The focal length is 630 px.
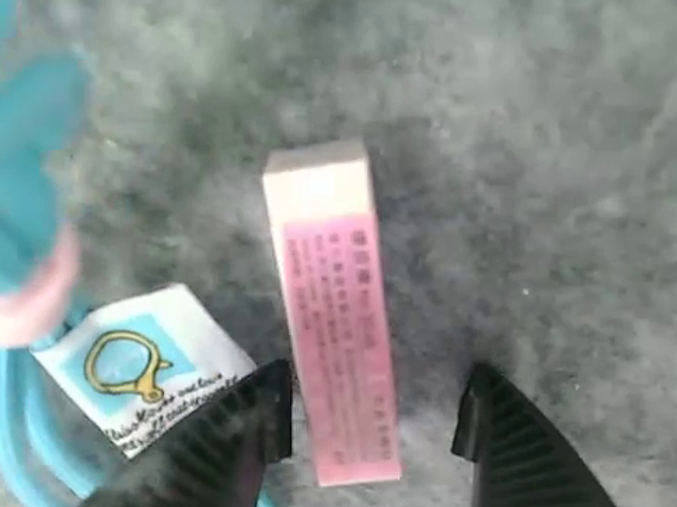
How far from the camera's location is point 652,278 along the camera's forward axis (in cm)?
11.2

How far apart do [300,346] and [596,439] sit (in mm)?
66

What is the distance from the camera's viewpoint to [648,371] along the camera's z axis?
119mm

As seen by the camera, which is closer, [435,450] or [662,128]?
[662,128]

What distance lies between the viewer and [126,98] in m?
0.104

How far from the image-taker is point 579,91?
10.2cm

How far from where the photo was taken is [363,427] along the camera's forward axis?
109 millimetres

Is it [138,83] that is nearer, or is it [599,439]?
[138,83]

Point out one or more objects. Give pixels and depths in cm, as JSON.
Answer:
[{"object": "unpacked eraser", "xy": [332, 269], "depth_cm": 9.7}]

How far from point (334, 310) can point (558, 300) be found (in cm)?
4.3

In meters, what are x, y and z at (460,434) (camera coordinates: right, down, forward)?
(0.022, 0.033, 0.113)

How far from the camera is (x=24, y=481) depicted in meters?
0.127

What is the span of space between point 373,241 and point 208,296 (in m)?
0.037

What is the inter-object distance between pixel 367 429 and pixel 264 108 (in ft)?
0.187

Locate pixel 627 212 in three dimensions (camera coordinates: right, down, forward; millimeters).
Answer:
(49, -7, 108)

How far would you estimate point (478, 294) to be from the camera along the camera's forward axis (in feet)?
0.375

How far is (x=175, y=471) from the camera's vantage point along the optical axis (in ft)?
0.306
